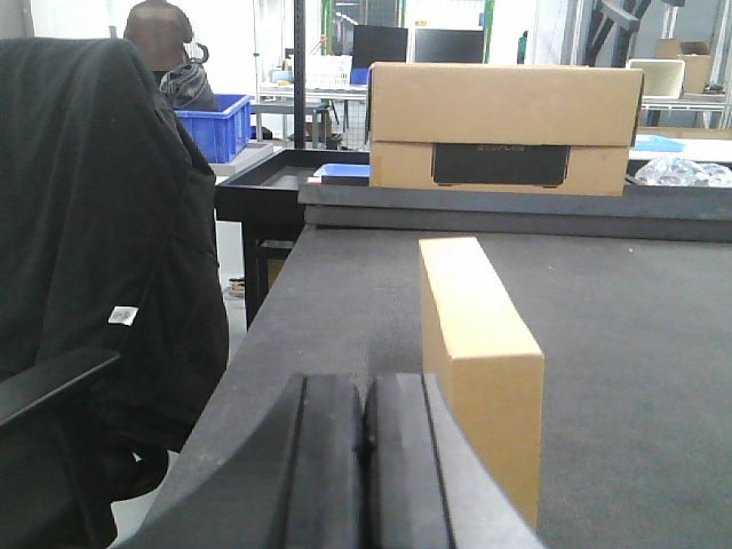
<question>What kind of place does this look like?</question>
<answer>It looks like a workshop or lab with work tables and equipment.</answer>
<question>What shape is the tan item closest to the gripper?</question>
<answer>It is a rectangular block shape with flat sides.</answer>
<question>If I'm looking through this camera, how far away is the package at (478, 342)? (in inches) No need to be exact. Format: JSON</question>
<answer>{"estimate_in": 13}</answer>
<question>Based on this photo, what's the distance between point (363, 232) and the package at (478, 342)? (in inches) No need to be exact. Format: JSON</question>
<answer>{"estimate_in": 28}</answer>
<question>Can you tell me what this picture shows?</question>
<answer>A plain tan box stands on a dark work surface in front of gripper fingers, with a chair draped in black cloth to the left and more cardboard, bins and monitors in the background.</answer>
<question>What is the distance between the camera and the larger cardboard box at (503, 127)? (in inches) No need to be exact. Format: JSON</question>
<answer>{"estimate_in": 40}</answer>
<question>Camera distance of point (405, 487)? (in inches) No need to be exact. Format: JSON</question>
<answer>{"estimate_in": 3}</answer>
